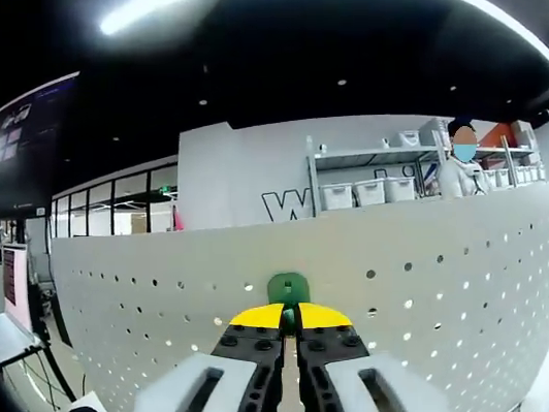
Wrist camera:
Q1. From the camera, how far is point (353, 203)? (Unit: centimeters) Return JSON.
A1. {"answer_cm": 206}

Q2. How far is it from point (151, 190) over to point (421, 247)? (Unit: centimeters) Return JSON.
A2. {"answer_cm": 421}

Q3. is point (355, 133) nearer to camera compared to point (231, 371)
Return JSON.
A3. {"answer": false}

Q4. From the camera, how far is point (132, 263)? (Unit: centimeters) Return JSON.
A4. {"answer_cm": 15}

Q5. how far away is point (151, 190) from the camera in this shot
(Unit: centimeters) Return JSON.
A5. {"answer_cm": 358}

